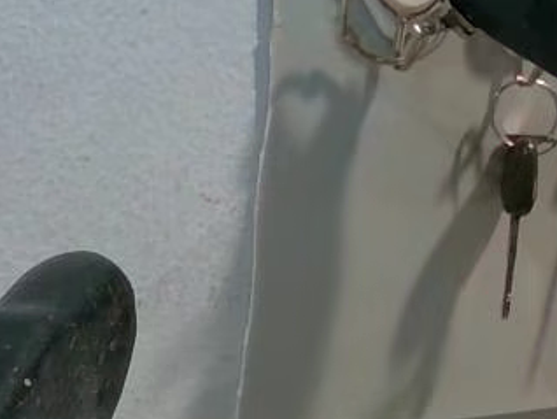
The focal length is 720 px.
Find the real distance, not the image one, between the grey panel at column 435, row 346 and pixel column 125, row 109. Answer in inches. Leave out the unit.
6.8

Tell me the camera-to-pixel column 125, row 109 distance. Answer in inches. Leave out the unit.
9.9

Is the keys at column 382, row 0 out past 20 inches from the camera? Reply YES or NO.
NO

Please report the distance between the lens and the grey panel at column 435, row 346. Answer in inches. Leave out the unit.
12.6

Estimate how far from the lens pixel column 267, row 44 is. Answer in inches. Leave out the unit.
10.4

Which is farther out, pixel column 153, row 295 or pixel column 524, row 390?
pixel column 524, row 390

